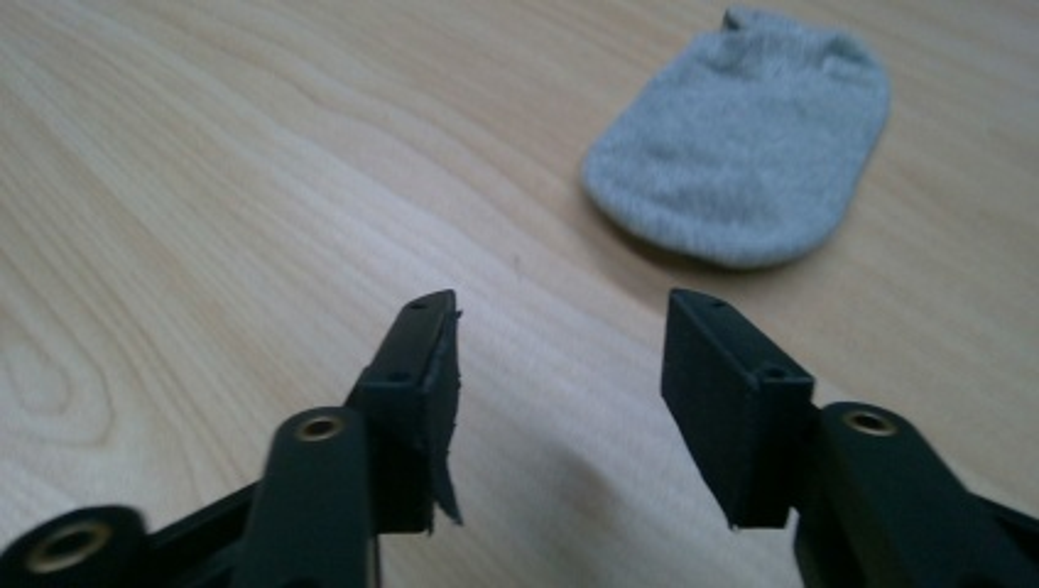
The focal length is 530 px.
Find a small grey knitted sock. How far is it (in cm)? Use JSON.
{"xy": [724, 170], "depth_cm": 17.6}
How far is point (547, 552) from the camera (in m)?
0.115
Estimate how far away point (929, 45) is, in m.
0.254
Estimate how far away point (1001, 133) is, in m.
0.219
